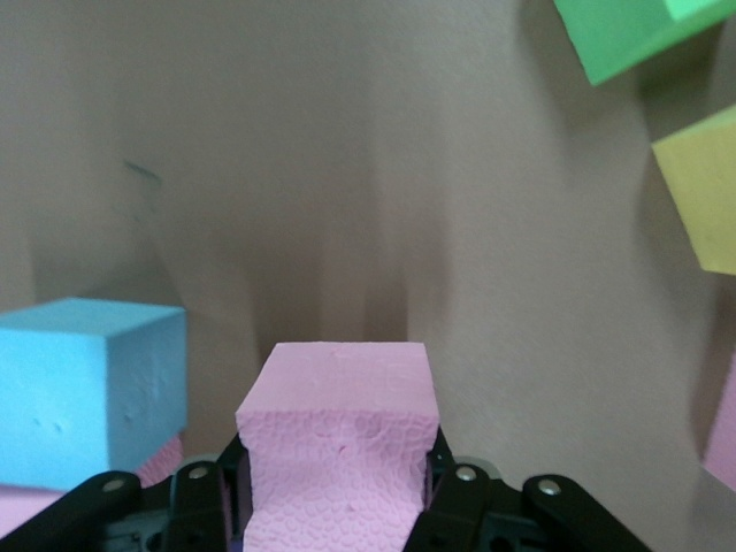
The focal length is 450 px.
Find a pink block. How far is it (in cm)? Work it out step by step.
Pixel: (338, 419)
Opposite edges: (246, 447), (430, 447)
Size in the image = 430 - 246 = 184 px
Physical size ~ 5.0 cm
Depth = focal length * physical size / size in the image = 450 * 5.0 / 184 = 12.2 cm
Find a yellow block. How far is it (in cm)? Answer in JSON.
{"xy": [696, 158], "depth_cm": 16.8}
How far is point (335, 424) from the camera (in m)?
0.121
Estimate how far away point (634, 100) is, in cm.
18.9
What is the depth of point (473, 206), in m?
0.199
